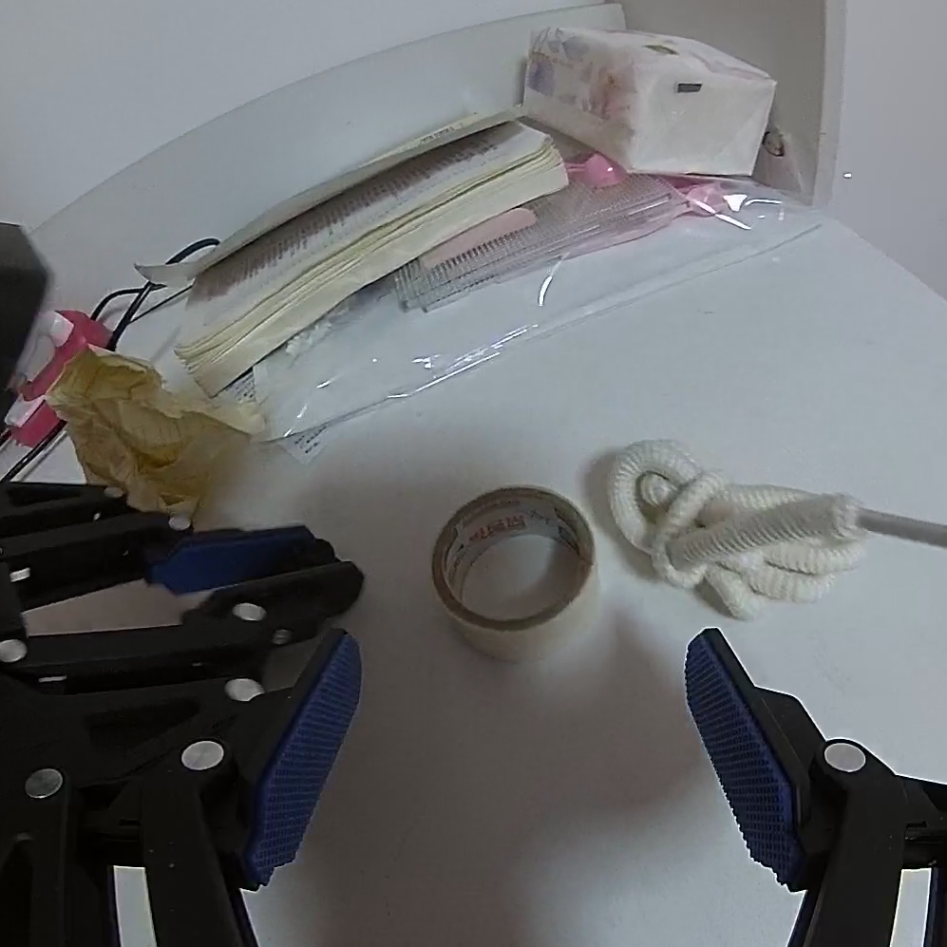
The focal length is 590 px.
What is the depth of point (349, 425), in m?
0.226
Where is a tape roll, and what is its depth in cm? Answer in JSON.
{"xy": [504, 513], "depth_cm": 17.2}
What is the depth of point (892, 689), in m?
0.132
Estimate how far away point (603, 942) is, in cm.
11.1
